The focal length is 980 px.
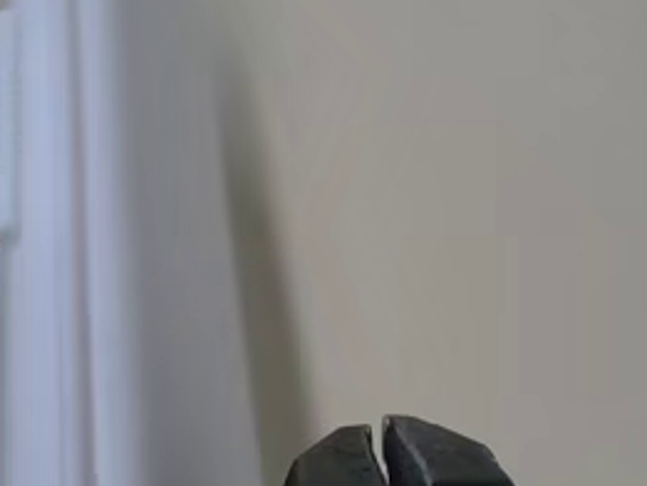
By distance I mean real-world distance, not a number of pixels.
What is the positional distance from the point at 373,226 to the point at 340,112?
0.03 metres

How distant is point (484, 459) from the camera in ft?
0.26

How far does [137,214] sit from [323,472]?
34mm

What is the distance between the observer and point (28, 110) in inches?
3.63

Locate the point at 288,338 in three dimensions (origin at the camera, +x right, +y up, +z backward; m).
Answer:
(-0.007, -0.020, -0.203)

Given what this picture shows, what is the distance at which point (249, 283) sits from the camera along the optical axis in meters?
0.21

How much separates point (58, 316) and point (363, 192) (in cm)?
14.2

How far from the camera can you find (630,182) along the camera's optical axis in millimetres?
239

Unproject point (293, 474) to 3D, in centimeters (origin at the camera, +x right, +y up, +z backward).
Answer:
(-0.2, -1.9, -7.9)

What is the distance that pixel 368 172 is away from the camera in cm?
23.0

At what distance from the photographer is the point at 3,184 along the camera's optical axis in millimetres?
90

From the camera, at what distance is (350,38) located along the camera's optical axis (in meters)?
0.25

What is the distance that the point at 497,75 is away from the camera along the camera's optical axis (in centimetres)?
25.3

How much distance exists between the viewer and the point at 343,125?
0.24 m

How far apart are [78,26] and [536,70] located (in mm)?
174

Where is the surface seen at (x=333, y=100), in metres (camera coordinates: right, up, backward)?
(0.002, 0.034, -0.242)
